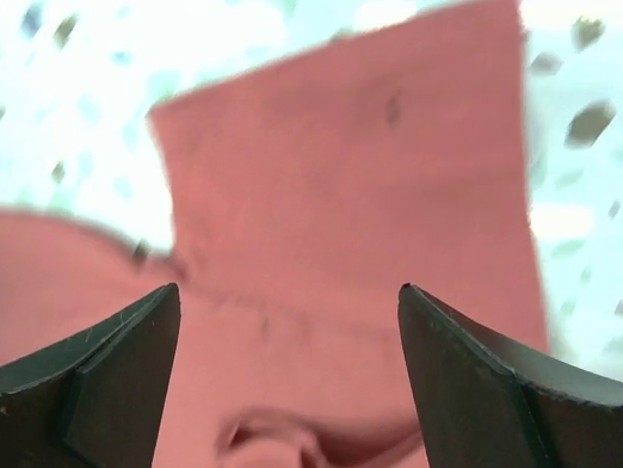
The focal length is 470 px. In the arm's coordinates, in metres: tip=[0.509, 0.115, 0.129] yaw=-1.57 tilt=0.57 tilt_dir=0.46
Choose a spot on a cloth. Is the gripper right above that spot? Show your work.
Cloth: at (347, 172)
Going straight down, the gripper lands at: (348, 201)
Error right in the picture ≈ -0.001 m
Error up in the picture ≈ 0.016 m
Picture right, in the arm's axes = (cos(yaw), sin(yaw)) = (cos(-1.57), sin(-1.57)) = (0.001, -1.000)
Picture up, in the arm's axes = (-sin(yaw), cos(yaw)) = (1.000, 0.001)
Move = error right × picture right + error up × picture up = -0.001 × (0.001, -1.000) + 0.016 × (1.000, 0.001) = (0.016, 0.001) m
New position = tip + move = (0.509, 0.115) + (0.016, 0.001) = (0.525, 0.116) m
Length of the move = √(0.016² + 0.001²) = 0.016 m
Lined up (within 0.02 m)? 0.016 < 0.02, so yes
